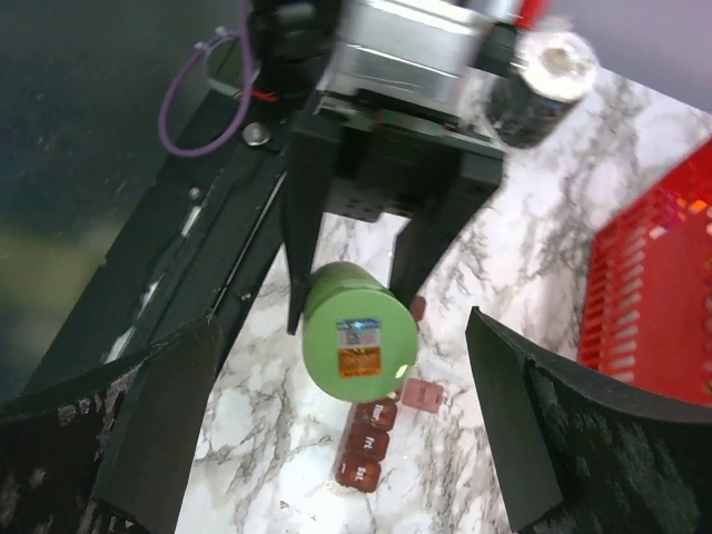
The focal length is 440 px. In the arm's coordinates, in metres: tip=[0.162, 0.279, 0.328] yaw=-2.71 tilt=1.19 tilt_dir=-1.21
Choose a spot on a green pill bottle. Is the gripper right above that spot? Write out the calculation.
Green pill bottle: pixel (359, 334)
Going straight down, the gripper lands at: (331, 340)
Gap right in the picture ≈ 0.012 m
Gap up in the picture ≈ 0.002 m
Picture right, in the arm's axes = (cos(yaw), sin(yaw)) = (cos(-2.71), sin(-2.71)) = (-0.908, -0.418)
Picture up, in the arm's axes = (-sin(yaw), cos(yaw)) = (0.418, -0.908)
Move = gap right · picture right + gap up · picture up = 0.012 · (-0.908, -0.418) + 0.002 · (0.418, -0.908) = (-0.010, -0.007) m
New position = tip + move = (0.162, 0.279) + (-0.010, -0.007) = (0.152, 0.272) m
Distance to move = √((-0.010)² + (-0.007)²) = 0.012 m
Lined up (within 0.02 m)? 0.012 < 0.02, so yes
